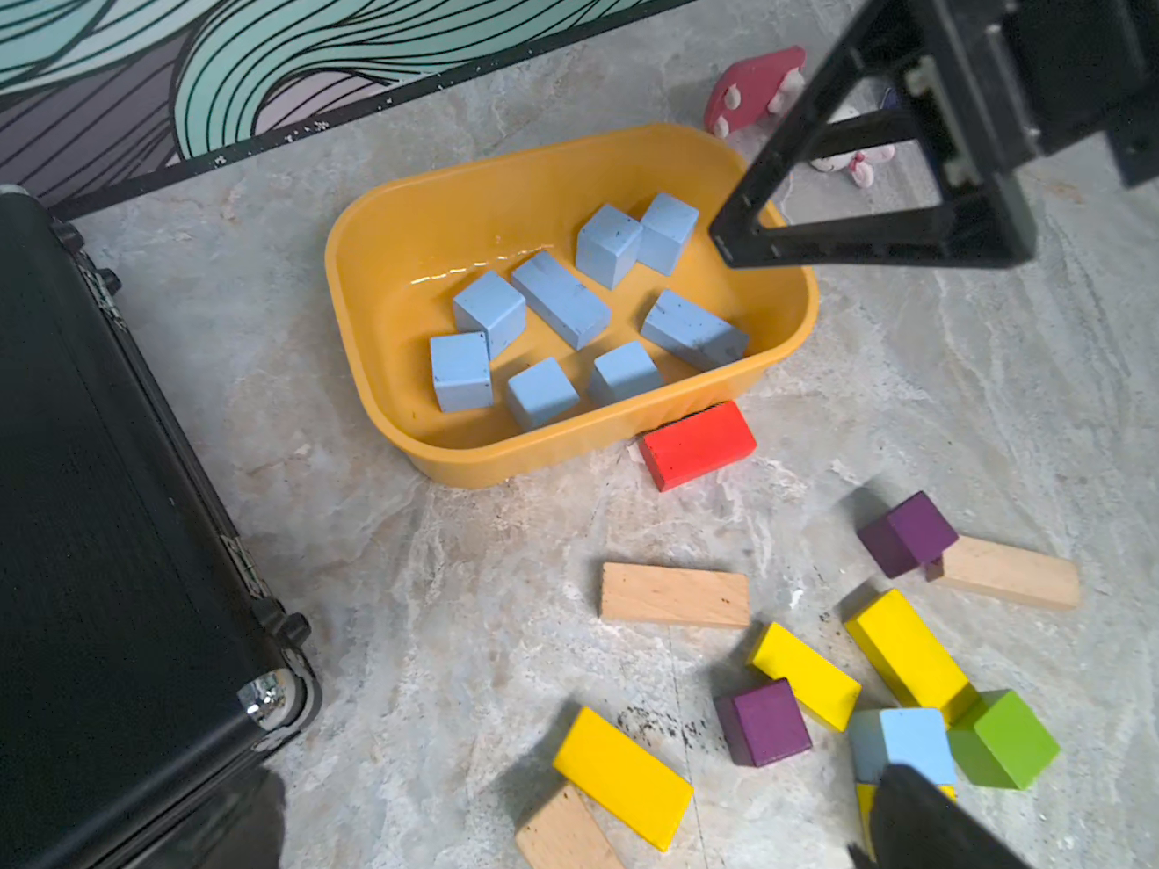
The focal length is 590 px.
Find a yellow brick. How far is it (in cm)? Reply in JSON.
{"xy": [601, 759], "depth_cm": 26.8}
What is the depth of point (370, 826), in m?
0.264
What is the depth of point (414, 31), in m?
0.454
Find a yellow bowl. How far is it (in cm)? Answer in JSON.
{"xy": [449, 225], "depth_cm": 35.3}
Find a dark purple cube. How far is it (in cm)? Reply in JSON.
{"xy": [765, 730], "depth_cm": 26.3}
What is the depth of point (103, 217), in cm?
37.8
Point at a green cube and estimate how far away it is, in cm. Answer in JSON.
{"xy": [1005, 749], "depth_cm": 26.8}
